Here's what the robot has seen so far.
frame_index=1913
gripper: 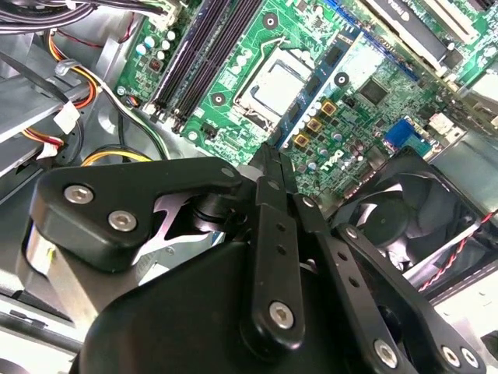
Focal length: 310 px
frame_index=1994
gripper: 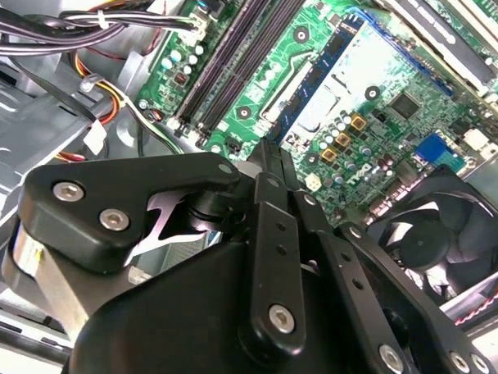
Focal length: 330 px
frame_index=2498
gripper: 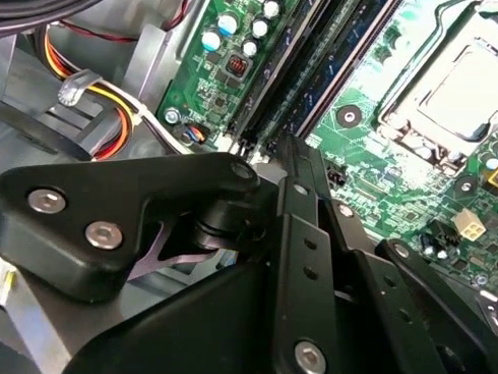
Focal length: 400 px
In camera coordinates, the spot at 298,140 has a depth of 0.162 m.
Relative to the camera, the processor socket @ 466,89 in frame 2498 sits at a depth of 0.174 m.
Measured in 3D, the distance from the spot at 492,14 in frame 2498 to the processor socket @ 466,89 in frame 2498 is 0.032 m.
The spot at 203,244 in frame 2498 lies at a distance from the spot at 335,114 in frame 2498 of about 0.110 m.
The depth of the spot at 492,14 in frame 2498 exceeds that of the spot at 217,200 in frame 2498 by 0.054 m.
